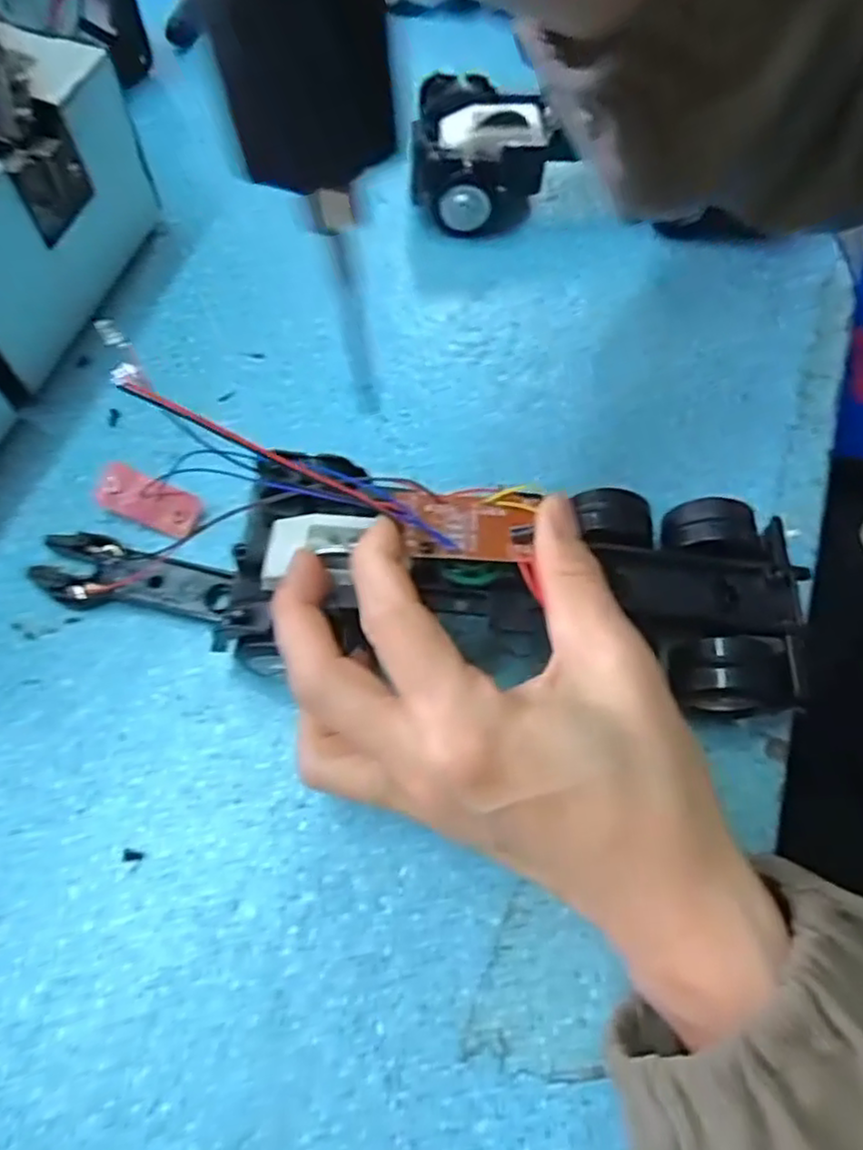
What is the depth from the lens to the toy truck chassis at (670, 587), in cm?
23.3
